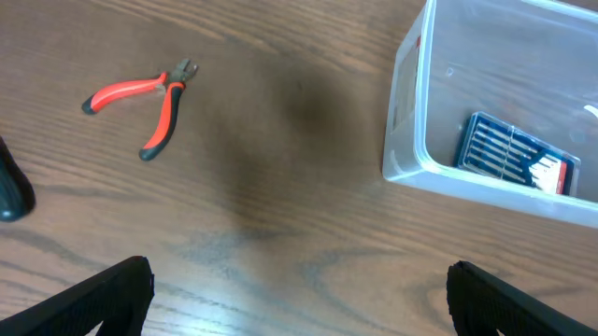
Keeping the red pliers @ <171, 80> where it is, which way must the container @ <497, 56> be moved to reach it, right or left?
Left
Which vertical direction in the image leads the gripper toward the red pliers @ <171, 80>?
Up
